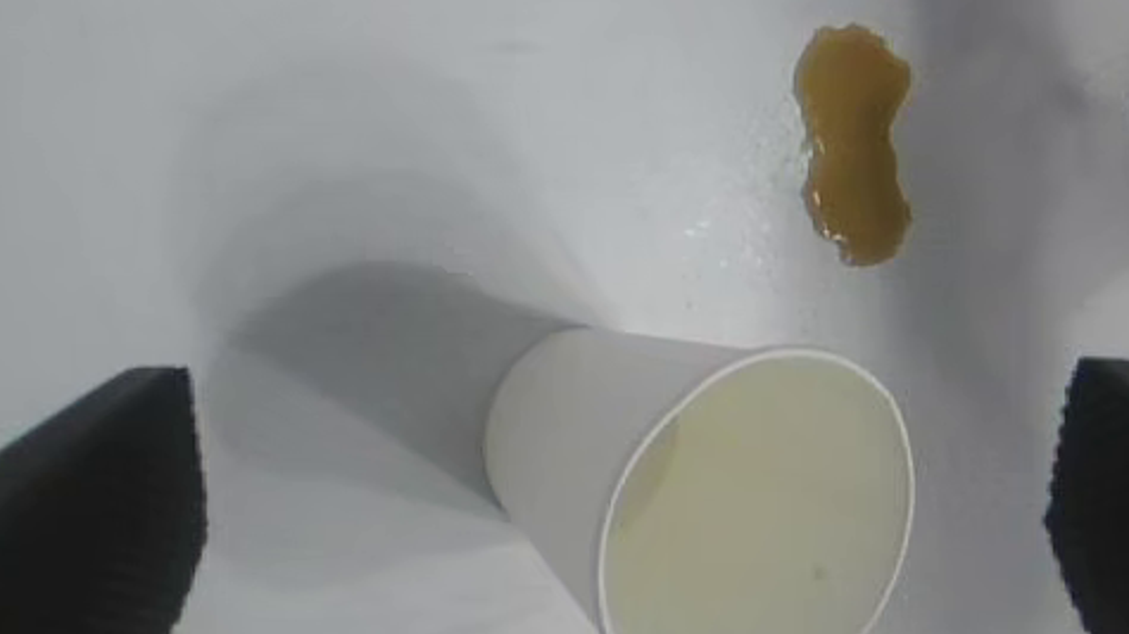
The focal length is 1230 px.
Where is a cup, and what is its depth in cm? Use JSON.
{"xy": [714, 495], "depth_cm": 28.1}
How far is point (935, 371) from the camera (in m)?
0.345
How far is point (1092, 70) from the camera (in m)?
0.373
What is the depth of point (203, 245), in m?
0.246
